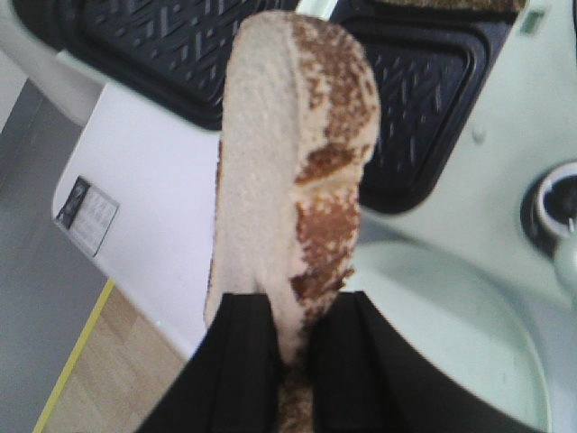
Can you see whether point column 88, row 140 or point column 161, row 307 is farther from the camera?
Point column 88, row 140.
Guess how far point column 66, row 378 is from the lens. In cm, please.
194.3 cm.
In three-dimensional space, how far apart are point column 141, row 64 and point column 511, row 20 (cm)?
23.7 cm.
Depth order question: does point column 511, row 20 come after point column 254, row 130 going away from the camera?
Yes.
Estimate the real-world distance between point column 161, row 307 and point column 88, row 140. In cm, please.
30.7 cm.
